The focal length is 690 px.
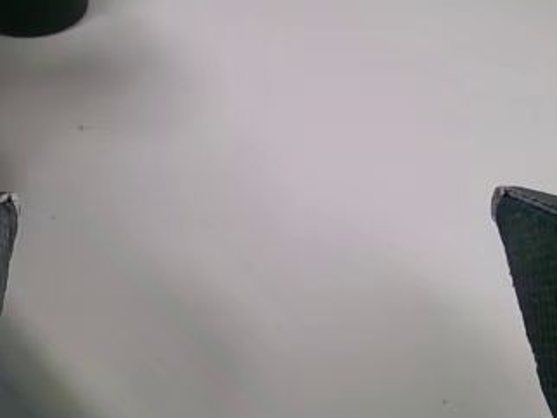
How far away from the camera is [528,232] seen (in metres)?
0.10

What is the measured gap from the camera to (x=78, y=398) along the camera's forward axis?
0.18 m

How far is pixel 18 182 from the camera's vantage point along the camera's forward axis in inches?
9.04

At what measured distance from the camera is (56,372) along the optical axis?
0.19 m

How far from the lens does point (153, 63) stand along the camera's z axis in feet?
1.00

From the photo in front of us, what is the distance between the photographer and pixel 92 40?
31.2 centimetres

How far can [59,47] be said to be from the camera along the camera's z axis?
0.998ft

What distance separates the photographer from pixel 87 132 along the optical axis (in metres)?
0.26
